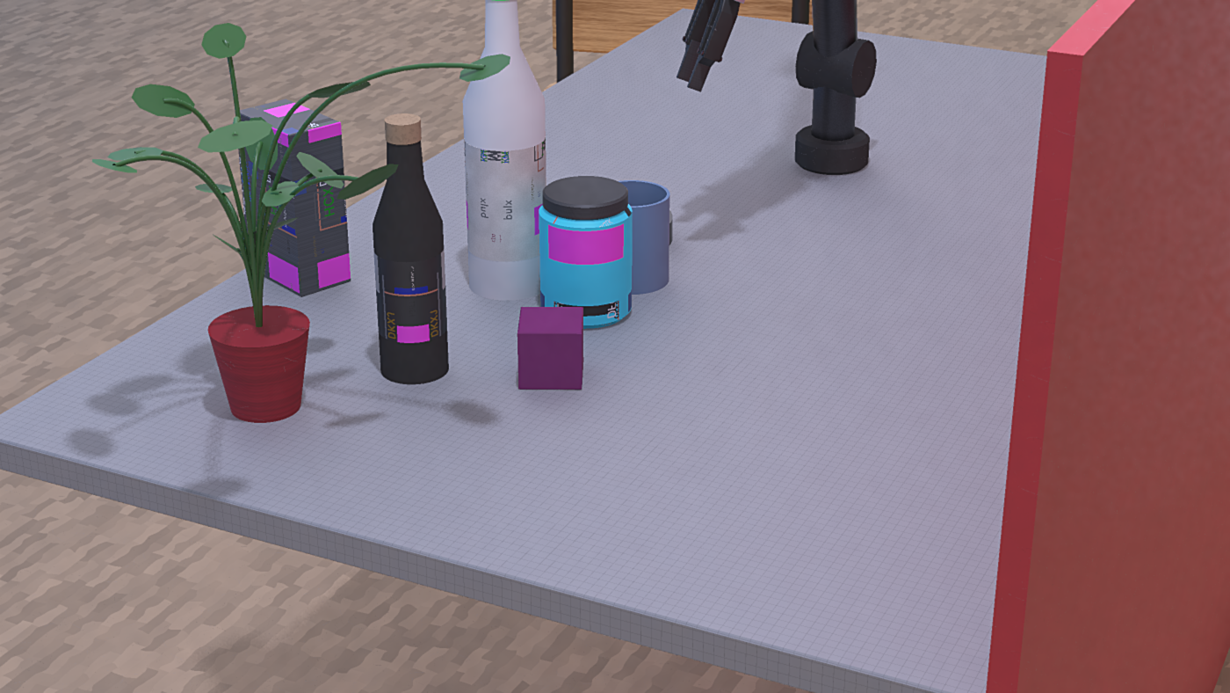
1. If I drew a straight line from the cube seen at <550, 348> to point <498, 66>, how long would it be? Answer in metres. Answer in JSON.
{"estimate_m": 0.31}
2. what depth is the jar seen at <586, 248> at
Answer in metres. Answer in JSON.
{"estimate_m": 1.77}
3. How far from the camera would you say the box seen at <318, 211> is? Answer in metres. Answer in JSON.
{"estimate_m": 1.86}
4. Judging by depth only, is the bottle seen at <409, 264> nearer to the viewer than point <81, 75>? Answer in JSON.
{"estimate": true}
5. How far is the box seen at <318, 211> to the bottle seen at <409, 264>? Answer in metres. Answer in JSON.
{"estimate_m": 0.23}
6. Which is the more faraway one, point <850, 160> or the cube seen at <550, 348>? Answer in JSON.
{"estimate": "point <850, 160>"}
